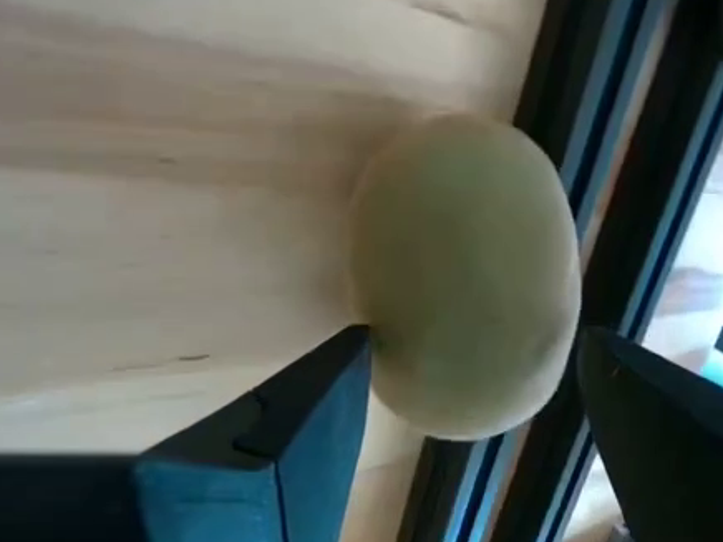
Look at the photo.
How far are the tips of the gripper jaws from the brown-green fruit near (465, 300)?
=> approx 1.2 centimetres
